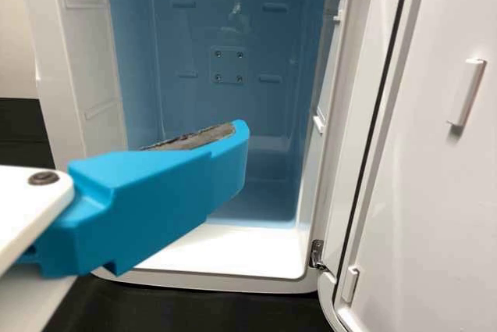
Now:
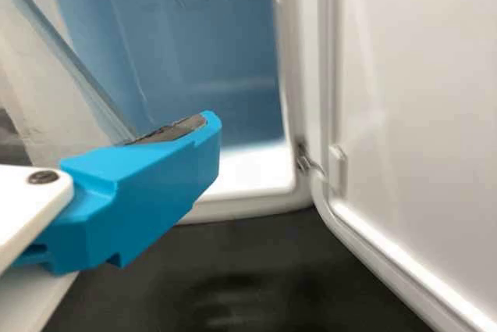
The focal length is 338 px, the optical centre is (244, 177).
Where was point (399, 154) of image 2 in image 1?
[414, 301]
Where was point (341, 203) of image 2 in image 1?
[347, 310]
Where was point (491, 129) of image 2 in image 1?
[495, 323]
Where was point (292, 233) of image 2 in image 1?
[296, 323]
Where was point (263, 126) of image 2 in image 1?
[273, 201]
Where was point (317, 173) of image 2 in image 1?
[328, 276]
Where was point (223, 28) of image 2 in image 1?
[252, 107]
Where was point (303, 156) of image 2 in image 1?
[318, 255]
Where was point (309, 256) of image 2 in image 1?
out of view
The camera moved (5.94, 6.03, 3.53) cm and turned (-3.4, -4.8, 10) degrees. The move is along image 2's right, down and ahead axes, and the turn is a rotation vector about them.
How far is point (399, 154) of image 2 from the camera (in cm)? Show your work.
Match in image 1: (414, 301)
Lens distortion: small
Corrected for the turn = (414, 301) rotated by (3.4, 4.8, -10) degrees = (466, 250)
Disparity in y = 250 − 154 = 96 px
Pixels from centre = 250 − 177 = 73 px
Depth = (focal length × move down − pixels from centre × move ahead) / disparity = (338 × 6.03 − 73 × 3.53) / 96 = (2038.14 − 257.69) / 96 = 1780.45 / 96 = 18.5 cm
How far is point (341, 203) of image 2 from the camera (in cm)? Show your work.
Match in image 1: (347, 310)
Lens distortion: small
Corrected for the turn = (347, 310) rotated by (3.4, 4.8, -10) degrees = (397, 269)
Disparity in y = 269 − 203 = 66 px
Pixels from centre = 269 − 177 = 92 px
Depth = (focal length × move down − pixels from centre × move ahead) / disparity = (338 × 6.03 − 92 × 3.53) / 66 = (2038.14 − 324.76) / 66 = 1713.38 / 66 = 26.0 cm
